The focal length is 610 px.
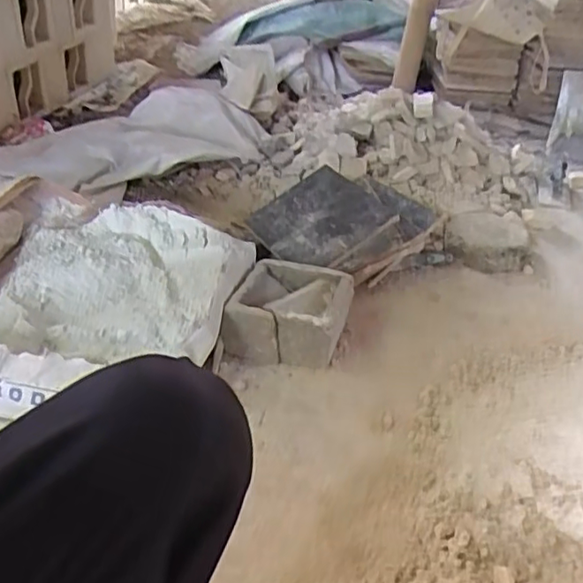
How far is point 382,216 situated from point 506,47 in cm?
127.4

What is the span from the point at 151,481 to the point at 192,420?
0.036 metres

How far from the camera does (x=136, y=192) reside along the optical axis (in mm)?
1529

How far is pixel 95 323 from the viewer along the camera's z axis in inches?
40.24

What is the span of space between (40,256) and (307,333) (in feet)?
1.713

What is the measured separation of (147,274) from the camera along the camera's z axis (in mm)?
1164

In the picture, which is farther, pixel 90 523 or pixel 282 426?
pixel 282 426

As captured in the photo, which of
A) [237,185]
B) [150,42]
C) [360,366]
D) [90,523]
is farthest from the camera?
[150,42]

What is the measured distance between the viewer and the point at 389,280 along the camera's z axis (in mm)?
1348

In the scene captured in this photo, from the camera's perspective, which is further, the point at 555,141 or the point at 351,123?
the point at 555,141

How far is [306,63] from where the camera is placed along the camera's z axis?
6.453ft

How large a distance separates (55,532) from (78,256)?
0.919 meters

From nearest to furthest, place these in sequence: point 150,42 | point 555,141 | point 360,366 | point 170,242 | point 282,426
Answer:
1. point 282,426
2. point 360,366
3. point 170,242
4. point 555,141
5. point 150,42

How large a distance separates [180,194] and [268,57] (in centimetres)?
57.8

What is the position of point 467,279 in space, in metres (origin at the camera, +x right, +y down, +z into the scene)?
(0.401, -0.027, 1.398)

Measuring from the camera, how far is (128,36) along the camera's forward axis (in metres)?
2.382

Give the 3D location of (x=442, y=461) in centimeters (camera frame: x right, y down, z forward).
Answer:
(22.4, 25.3, 91.5)

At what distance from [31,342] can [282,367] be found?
412 millimetres

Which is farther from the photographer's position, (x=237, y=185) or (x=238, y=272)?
(x=237, y=185)

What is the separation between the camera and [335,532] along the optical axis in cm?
83.3

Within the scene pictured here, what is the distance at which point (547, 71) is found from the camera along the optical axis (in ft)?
7.394

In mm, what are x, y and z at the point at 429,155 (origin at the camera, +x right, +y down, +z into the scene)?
(377, -369, 1673)

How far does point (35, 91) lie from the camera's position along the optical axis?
1.708m
